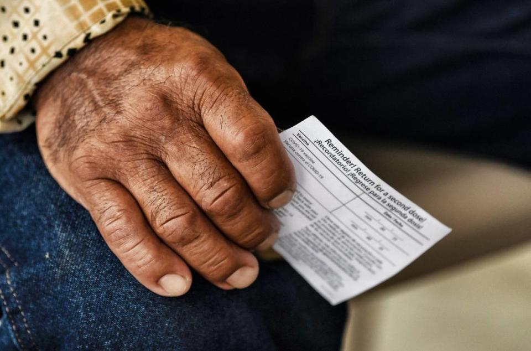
Prompt: How far is it from the spot at pixel [230, 17] over to the white paper card located at [347, 218]?
a: 100 mm
b: 145 mm
c: 212 mm
d: 69 mm
Response: c: 212 mm

Prompt: Judging from the image, how far is the spot at pixel [102, 295] from the spot at pixel [45, 179]?
a: 50 mm
b: 95 mm
Response: b: 95 mm

Prompt: Estimate the distance between the camera and the white paper card.
a: 405 mm
b: 254 mm
c: 160 mm
Response: a: 405 mm

